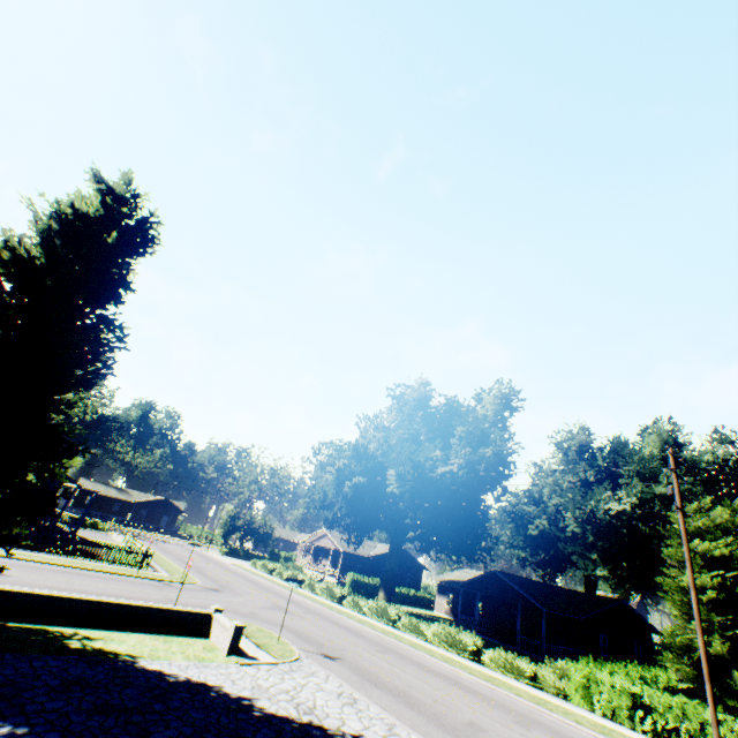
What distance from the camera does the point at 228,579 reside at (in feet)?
107

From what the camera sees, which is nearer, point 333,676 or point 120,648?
point 120,648

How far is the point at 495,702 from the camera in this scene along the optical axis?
15.4 metres

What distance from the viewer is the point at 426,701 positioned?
13.4 metres

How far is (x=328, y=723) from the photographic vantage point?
9859 mm

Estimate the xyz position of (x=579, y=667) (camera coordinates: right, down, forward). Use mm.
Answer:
(10622, 15046, 18625)

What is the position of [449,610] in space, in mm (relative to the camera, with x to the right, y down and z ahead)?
(9821, 29604, 45219)

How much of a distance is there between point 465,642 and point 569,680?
225 inches

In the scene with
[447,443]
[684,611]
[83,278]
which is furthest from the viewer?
[447,443]

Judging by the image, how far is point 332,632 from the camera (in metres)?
21.2

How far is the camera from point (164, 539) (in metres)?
61.0

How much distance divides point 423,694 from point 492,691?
5261mm

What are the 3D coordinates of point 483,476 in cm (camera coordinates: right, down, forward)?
(1058, 994, 3403)

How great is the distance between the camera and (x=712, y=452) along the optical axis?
57.8 metres

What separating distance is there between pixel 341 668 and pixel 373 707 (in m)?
3.77

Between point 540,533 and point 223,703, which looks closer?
point 223,703

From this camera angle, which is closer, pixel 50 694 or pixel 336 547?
pixel 50 694

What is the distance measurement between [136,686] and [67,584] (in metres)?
12.3

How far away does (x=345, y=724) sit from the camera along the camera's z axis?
9.98m

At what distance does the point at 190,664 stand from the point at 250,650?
119 inches

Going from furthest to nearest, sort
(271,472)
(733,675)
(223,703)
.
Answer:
(271,472), (733,675), (223,703)

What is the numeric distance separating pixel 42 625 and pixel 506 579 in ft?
111

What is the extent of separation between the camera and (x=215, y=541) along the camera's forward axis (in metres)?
73.1
